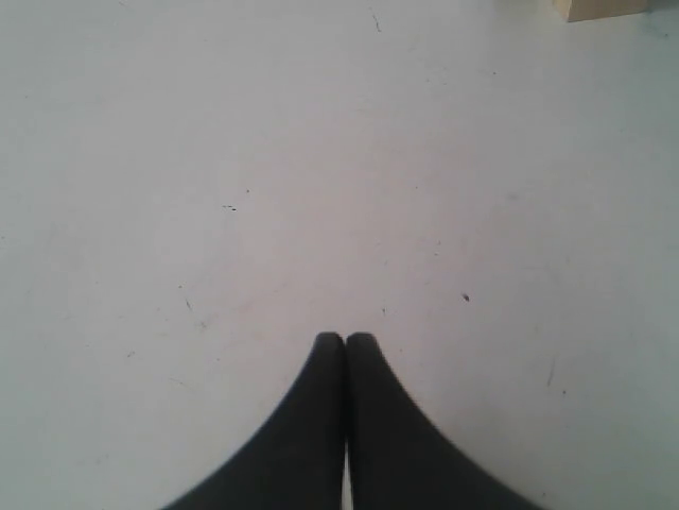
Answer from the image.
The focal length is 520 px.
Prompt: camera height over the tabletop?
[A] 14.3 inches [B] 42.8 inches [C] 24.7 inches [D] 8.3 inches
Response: D

